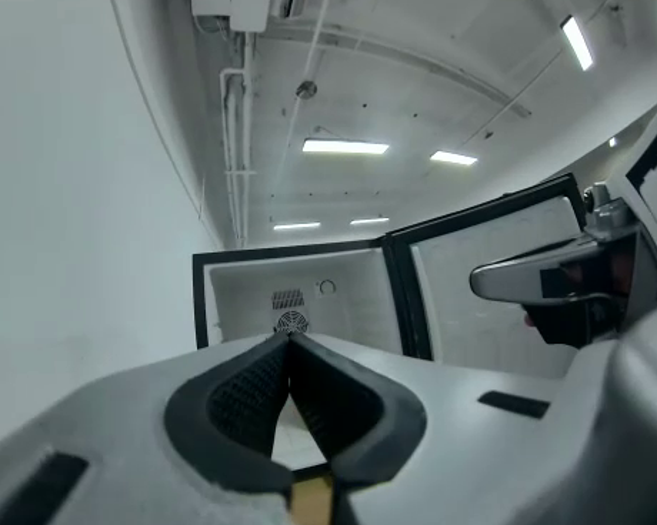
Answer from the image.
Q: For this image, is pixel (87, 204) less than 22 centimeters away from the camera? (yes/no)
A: No.
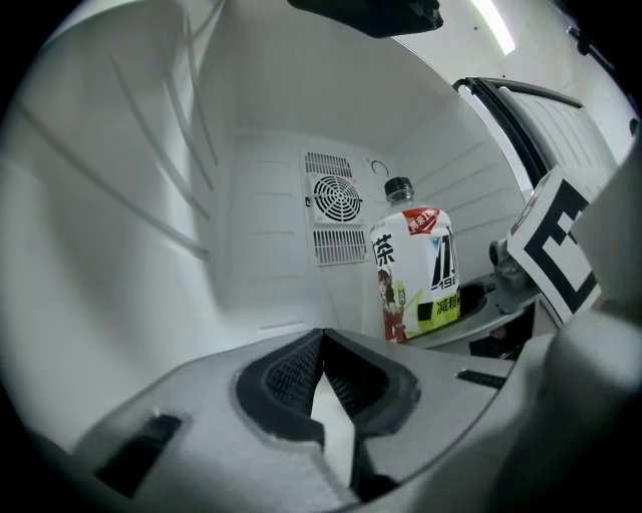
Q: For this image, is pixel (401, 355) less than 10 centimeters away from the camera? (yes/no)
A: Yes.
